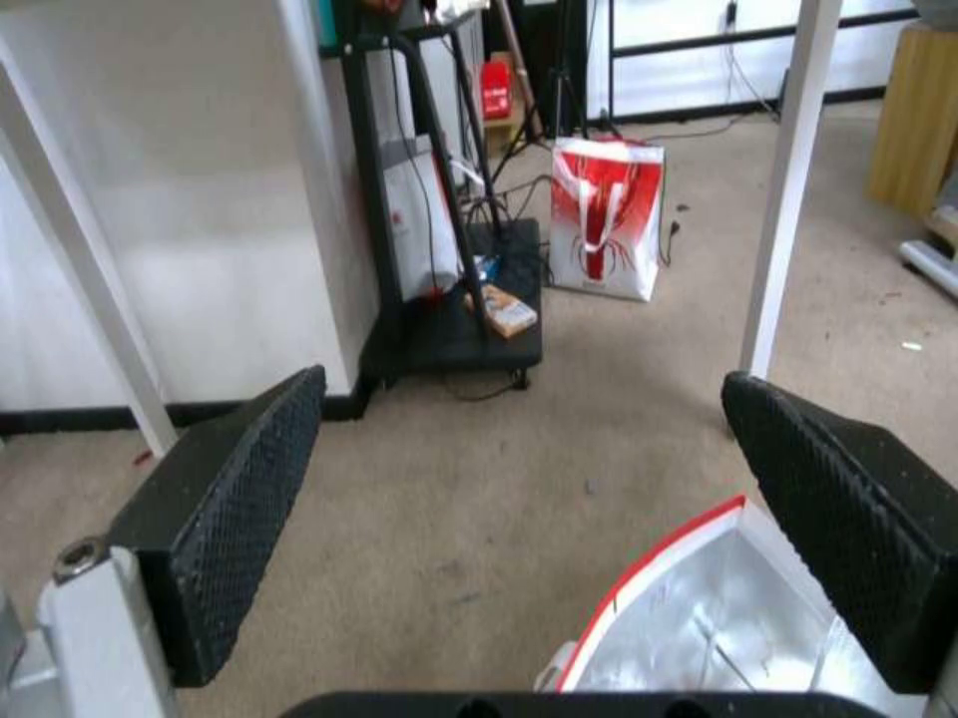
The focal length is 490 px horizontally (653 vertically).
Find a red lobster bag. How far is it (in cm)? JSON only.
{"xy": [607, 182], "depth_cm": 120.1}
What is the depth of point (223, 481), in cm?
7.5
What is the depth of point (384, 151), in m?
1.036
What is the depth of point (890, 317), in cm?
111.6
